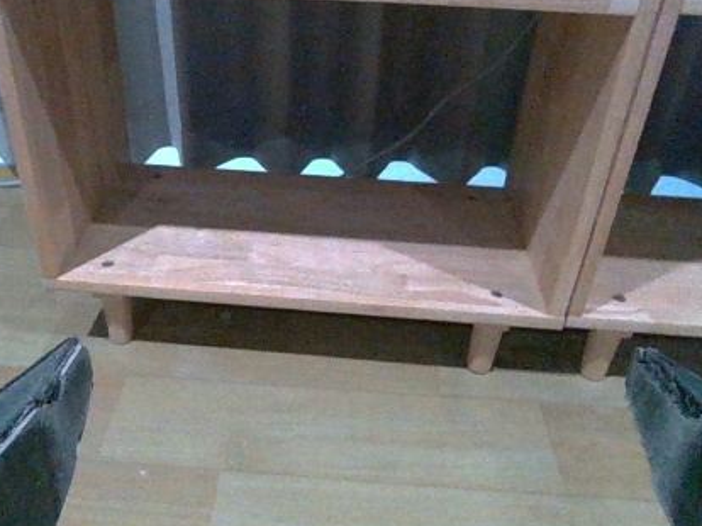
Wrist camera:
(1) Judge whether the tape at (263,260) lies more than 34 cm away from the camera. Format: JSON
Solution: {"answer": null}
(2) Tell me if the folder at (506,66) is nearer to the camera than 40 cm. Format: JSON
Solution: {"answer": null}
(3) Can you see the pale wooden plank floor? Format: JSON
Solution: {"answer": true}
(4) How far off is the point at (216,399) from whoever took this picture, in centimetres? Format: JSON
Solution: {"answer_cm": 78.9}
